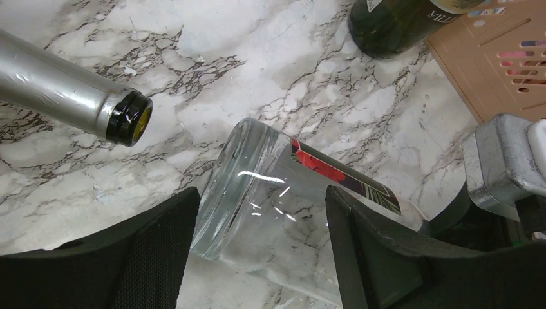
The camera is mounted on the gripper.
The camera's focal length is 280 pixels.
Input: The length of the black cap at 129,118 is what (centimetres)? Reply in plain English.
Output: It's 2.6 centimetres long.
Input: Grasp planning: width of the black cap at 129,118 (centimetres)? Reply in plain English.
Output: 1.8 centimetres
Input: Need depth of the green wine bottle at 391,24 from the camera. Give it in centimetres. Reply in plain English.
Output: I'd say 24.3 centimetres.
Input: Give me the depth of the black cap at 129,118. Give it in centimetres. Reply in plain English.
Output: Depth: 13.0 centimetres.
